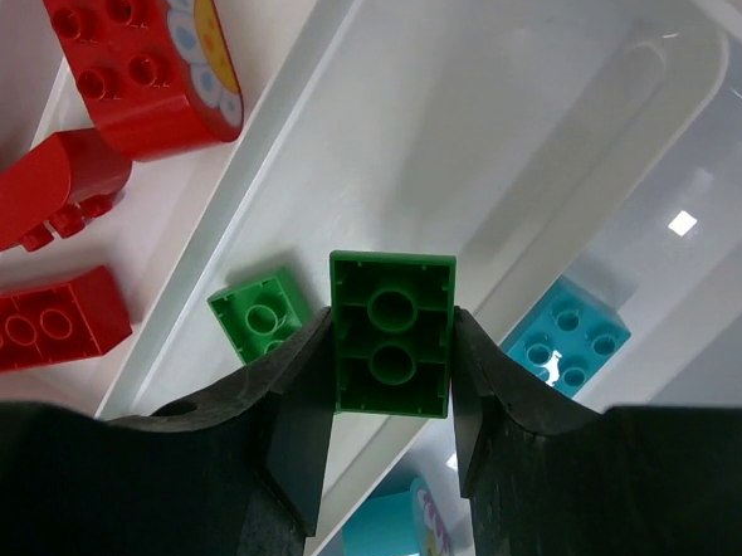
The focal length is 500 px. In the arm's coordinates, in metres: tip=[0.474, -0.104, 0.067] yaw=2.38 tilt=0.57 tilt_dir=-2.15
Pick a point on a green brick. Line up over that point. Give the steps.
Green brick: pixel (393, 298)
Where the gripper would land: (394, 320)
Error right in the picture ≈ 0.001 m
Error up in the picture ≈ 0.012 m
Picture right, in the arm's axes = (cos(yaw), sin(yaw)) = (cos(2.38), sin(2.38)) = (-0.724, 0.690)
Picture up, in the arm's axes = (-sin(yaw), cos(yaw)) = (-0.690, -0.724)
Move = error right * picture right + error up * picture up = 0.001 * (-0.724, 0.690) + 0.012 * (-0.690, -0.724) = (-0.009, -0.008) m
Target = tip + move = (0.474, -0.104) + (-0.009, -0.008) = (0.465, -0.112) m
Length of the move = sqrt((-0.009)^2 + (-0.008)^2) = 0.012 m
Lined up before moving (within 0.02 m)? 0.012 < 0.02, so yes
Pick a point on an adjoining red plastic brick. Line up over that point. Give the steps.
Adjoining red plastic brick: pixel (135, 22)
Where the gripper would land: (394, 320)
Error right in the picture ≈ -0.070 m
Error up in the picture ≈ 0.084 m
Picture right, in the arm's axes = (cos(yaw), sin(yaw)) = (cos(2.38), sin(2.38)) = (-0.724, 0.690)
Picture up, in the arm's axes = (-sin(yaw), cos(yaw)) = (-0.690, -0.724)
Move = error right * picture right + error up * picture up = -0.070 * (-0.724, 0.690) + 0.084 * (-0.690, -0.724) = (-0.007, -0.109) m
Target = tip + move = (0.474, -0.104) + (-0.007, -0.109) = (0.467, -0.213) m
Length of the move = sqrt((-0.007)^2 + (-0.109)^2) = 0.109 m
Lined up before moving (within 0.02 m)? 0.109 >= 0.02, so no
